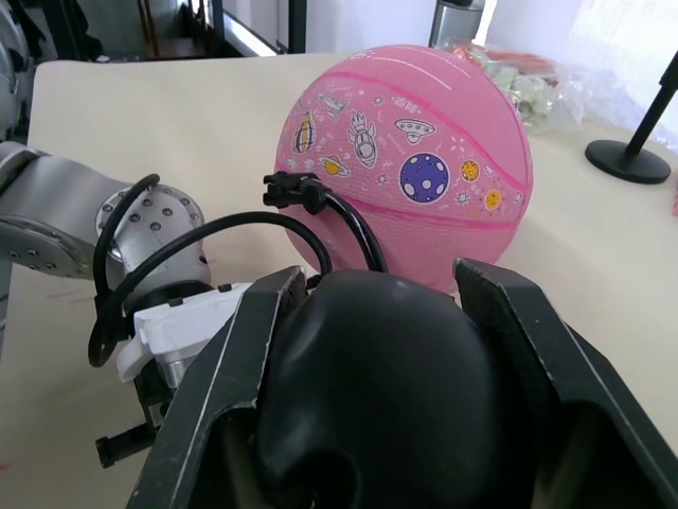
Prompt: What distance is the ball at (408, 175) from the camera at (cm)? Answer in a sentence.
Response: The estimated depth of the ball at (408, 175) from the camera is 21.5 centimeters.

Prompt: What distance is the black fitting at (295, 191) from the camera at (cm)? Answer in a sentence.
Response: The estimated depth of the black fitting at (295, 191) from the camera is 20.5 centimeters.

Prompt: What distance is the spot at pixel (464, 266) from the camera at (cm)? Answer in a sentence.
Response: The estimated depth of the spot at pixel (464, 266) from the camera is 9.0 centimeters.

